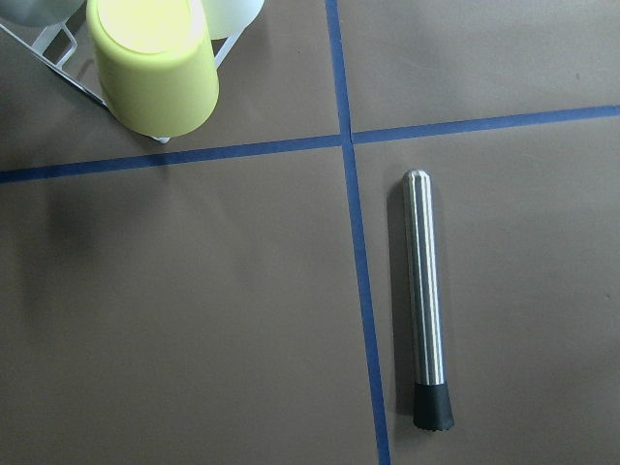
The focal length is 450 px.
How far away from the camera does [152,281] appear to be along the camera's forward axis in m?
0.372

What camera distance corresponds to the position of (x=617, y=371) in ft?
1.247

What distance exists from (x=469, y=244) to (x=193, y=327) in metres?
0.241

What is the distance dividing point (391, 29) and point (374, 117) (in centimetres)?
7.7

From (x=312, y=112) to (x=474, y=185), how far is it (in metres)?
0.150

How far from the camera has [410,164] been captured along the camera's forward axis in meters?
0.380

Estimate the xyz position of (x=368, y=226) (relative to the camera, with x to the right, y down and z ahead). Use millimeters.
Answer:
(49, -8, 378)

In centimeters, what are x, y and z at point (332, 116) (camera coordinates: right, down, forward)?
(1.9, -10.0, 38.0)

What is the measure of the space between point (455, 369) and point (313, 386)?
12.0 cm

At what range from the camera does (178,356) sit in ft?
1.219

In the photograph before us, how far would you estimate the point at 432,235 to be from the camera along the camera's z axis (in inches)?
14.40

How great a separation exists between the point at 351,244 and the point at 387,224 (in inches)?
1.39

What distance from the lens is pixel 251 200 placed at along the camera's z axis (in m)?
0.376

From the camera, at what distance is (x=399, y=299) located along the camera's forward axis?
377 mm

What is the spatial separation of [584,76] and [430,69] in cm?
13.4

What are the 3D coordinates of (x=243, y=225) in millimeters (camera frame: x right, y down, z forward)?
(-56, -8, 376)

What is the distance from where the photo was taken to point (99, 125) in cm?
37.4

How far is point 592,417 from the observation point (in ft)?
1.243
